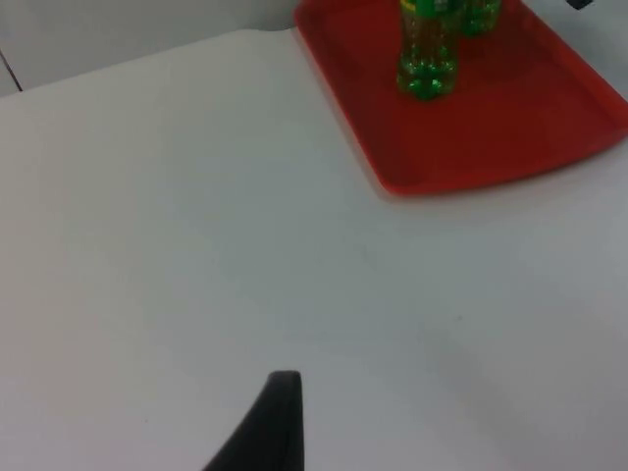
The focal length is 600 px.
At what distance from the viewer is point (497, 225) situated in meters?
0.515

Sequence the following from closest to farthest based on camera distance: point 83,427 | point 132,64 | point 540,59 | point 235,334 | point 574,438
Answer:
point 574,438 → point 83,427 → point 235,334 → point 540,59 → point 132,64

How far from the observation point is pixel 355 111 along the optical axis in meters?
0.617

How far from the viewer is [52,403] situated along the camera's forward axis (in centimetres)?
43.7

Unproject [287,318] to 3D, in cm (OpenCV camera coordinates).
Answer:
(-2.3, 5.6, 46.9)

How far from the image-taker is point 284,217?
538 millimetres

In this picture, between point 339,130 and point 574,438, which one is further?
point 339,130

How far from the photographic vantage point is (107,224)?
547mm

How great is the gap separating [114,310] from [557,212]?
1.245 ft

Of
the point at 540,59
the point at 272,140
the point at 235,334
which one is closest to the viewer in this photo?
the point at 235,334

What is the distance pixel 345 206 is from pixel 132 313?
0.667 ft

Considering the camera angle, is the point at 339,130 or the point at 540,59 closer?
the point at 339,130

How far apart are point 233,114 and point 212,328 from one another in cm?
26.4

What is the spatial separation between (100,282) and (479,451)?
1.062ft

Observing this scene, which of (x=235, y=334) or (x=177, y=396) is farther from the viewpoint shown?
(x=235, y=334)

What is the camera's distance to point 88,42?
67.3 centimetres

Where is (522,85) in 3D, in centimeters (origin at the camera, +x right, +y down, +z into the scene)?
(21.2, -16.7, 62.9)

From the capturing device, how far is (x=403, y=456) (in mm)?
395

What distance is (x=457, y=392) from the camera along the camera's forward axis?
42.1 centimetres

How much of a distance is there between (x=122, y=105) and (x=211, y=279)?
271 millimetres

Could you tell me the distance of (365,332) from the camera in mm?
457

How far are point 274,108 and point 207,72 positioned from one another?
0.352 feet

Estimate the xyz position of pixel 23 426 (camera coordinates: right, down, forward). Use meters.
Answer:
(-0.207, 0.127, 0.427)
